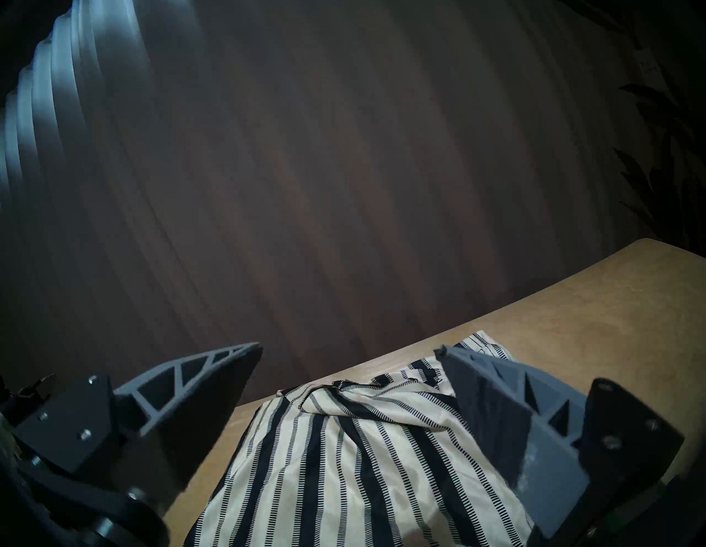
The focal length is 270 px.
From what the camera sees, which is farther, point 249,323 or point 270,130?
point 249,323

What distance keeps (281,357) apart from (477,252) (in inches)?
31.42

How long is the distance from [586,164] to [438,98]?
1.695ft

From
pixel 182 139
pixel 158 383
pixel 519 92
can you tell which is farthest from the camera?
pixel 182 139

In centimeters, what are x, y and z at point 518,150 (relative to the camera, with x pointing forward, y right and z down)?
(73.3, 50.4, -36.0)

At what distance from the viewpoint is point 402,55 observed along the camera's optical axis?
2.276ft

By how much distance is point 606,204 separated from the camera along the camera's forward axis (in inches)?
29.12

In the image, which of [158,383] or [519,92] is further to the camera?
[519,92]

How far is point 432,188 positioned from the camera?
79.0cm

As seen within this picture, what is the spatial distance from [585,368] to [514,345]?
81 mm

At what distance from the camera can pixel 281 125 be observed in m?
0.779

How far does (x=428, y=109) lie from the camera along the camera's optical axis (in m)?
0.729

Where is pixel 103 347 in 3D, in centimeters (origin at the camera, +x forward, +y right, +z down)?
(110.4, -118.9, 37.2)

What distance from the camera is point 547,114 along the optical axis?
2.266 feet

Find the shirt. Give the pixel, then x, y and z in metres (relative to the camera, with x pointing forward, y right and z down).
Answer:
(343, 459), at (0.223, -0.005, 0.167)

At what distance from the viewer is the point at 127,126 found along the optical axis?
82.4cm

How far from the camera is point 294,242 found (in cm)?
87.8

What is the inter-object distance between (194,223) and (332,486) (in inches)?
36.82
